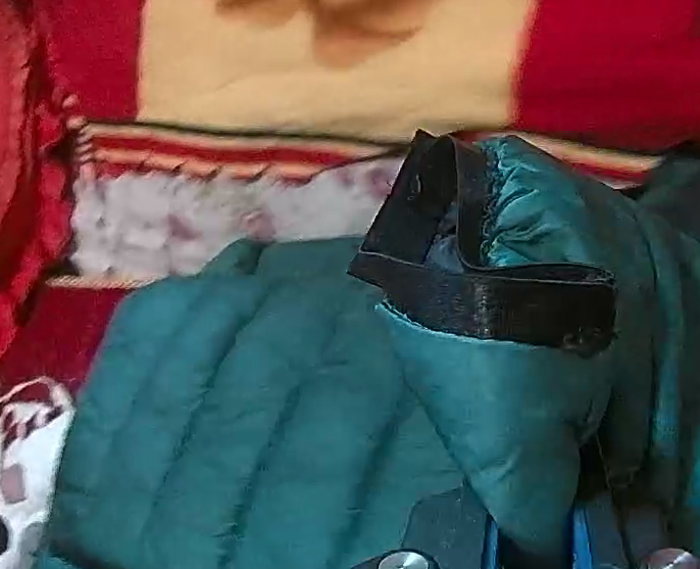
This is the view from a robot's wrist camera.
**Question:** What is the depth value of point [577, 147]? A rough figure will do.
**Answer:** Approx. 28cm.

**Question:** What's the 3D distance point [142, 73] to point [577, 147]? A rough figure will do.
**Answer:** Approx. 30cm.

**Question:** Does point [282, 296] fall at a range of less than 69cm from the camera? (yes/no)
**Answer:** Yes.

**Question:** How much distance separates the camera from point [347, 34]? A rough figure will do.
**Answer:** Approx. 32cm.

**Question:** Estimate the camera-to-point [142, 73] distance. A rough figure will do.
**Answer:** Approx. 41cm.

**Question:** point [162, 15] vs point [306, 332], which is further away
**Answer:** Point [162, 15].

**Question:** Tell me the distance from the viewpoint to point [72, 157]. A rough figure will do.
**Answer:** Approx. 49cm.

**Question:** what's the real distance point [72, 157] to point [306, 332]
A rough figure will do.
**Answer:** Approx. 33cm.

